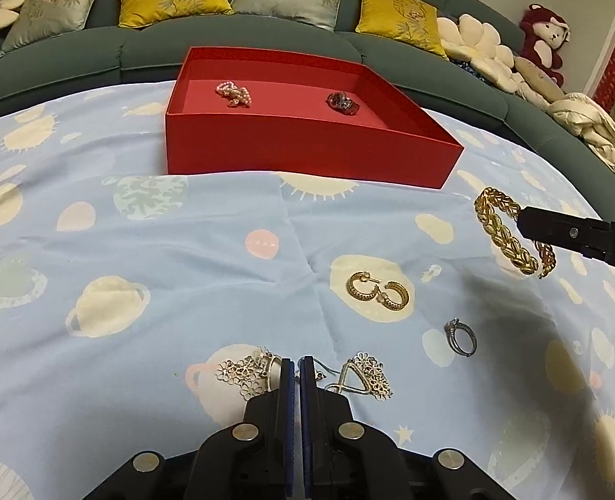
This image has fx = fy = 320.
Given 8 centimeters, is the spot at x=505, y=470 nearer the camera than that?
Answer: no
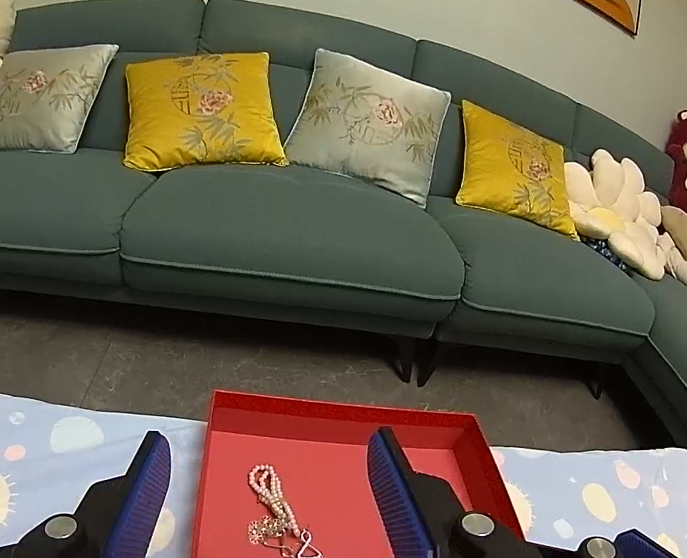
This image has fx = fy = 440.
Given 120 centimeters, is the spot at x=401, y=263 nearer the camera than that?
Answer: yes
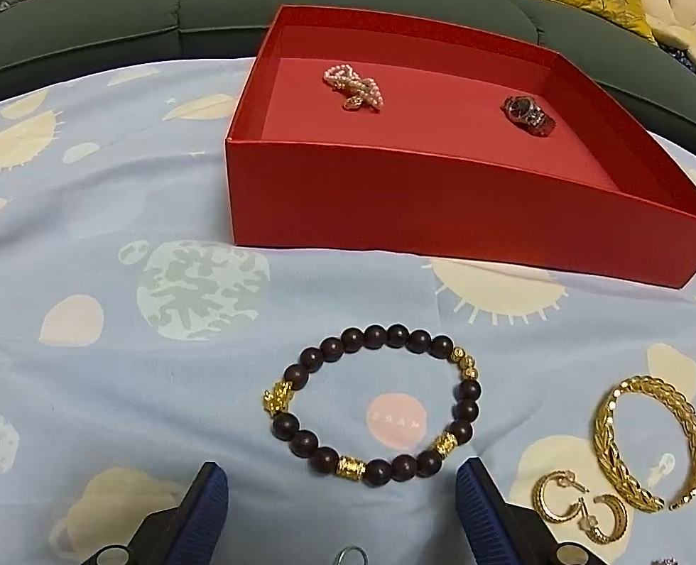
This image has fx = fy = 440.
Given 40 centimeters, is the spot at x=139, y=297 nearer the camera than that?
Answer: yes
